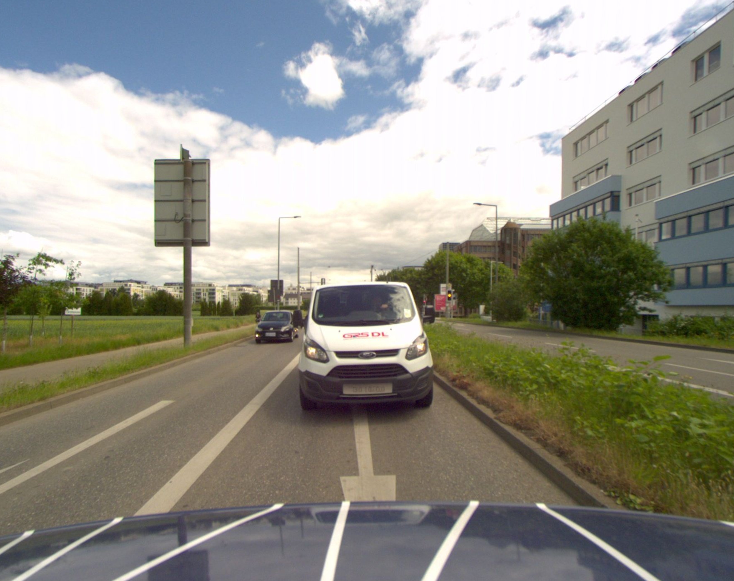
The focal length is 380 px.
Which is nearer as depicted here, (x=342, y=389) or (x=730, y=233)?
(x=342, y=389)

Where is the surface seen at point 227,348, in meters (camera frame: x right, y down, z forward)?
(-5.52, 2.29, 14.49)

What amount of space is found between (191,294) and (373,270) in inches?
1206

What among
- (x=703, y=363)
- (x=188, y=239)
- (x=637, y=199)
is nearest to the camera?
(x=703, y=363)

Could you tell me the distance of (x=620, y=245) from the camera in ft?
61.0

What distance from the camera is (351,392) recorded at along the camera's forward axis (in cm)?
474

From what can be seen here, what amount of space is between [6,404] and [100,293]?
7880cm

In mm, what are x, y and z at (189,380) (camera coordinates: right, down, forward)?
(-4320, 2165, 8827)

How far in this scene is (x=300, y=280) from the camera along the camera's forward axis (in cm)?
5990

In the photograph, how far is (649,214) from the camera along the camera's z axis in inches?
1289

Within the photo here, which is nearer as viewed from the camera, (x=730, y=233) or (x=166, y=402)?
(x=166, y=402)

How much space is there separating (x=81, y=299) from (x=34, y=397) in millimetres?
17565

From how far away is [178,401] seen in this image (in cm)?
670

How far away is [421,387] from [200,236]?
12.7 meters

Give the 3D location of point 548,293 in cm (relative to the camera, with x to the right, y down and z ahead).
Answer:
(999, 21, 2175)

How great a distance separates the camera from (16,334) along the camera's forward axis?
88.1 feet

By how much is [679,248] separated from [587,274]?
1522 cm

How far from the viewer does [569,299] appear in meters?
21.0

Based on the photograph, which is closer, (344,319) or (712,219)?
(344,319)

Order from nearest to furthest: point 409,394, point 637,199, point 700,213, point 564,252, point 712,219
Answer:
point 409,394 → point 564,252 → point 700,213 → point 712,219 → point 637,199

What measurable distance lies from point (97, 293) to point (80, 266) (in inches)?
2400

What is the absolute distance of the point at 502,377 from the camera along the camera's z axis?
20.4 ft

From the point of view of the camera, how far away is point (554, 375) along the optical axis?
223 inches
